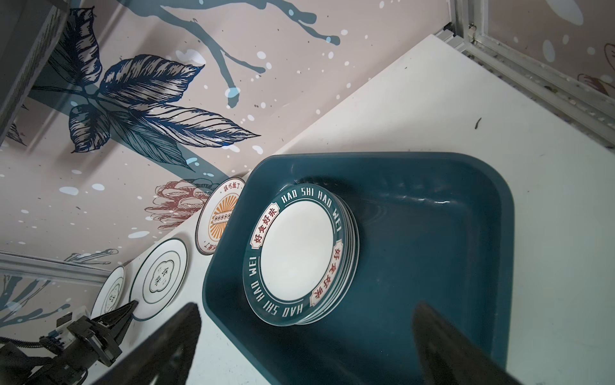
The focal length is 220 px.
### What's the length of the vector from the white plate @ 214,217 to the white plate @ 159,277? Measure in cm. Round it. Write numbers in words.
twenty-three centimetres

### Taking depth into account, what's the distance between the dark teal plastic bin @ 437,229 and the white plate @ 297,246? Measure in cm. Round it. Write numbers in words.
seventeen centimetres

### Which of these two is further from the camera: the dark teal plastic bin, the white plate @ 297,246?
the white plate

